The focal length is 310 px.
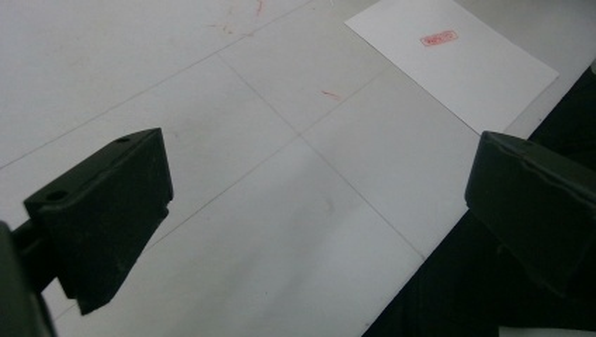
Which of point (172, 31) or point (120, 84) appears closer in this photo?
point (120, 84)

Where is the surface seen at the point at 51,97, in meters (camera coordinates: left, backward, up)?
(0.159, -0.195, 0.046)

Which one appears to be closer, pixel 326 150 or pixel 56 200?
pixel 56 200

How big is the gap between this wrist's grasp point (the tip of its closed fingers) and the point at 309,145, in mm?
92

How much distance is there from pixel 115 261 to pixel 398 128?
0.189 m

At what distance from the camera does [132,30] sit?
0.226 m

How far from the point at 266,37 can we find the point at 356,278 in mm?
186

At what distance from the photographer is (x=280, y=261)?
6.54 inches

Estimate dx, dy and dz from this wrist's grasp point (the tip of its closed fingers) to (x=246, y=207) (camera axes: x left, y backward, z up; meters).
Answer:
(0.035, -0.070, -0.027)

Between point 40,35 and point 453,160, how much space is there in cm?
30.2

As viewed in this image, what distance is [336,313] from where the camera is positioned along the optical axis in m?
0.158

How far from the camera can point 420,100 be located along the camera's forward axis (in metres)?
0.225

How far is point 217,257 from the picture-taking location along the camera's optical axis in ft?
0.537

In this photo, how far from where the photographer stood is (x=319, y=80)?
22.3cm

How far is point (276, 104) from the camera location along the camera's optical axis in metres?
0.211

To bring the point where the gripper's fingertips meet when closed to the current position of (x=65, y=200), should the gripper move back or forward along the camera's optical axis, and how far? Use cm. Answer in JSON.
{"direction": "back", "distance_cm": 5.3}

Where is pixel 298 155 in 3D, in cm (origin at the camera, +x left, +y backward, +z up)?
(0.0, -19.5, 0.9)

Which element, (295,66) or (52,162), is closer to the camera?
(52,162)

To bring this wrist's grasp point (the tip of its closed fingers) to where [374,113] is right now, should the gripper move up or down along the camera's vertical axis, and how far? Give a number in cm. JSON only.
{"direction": "up", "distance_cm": 3.5}

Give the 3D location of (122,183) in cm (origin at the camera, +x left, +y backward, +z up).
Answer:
(3.9, -6.8, -0.3)

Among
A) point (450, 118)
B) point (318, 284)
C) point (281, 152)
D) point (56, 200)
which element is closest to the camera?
point (56, 200)

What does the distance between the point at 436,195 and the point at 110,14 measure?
0.886 ft

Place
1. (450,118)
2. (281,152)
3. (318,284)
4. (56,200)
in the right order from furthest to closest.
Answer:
1. (450,118)
2. (281,152)
3. (318,284)
4. (56,200)

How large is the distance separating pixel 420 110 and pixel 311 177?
0.325 feet

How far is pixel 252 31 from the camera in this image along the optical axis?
23.8cm

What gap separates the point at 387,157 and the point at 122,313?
173 mm

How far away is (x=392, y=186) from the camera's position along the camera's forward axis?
0.632 feet
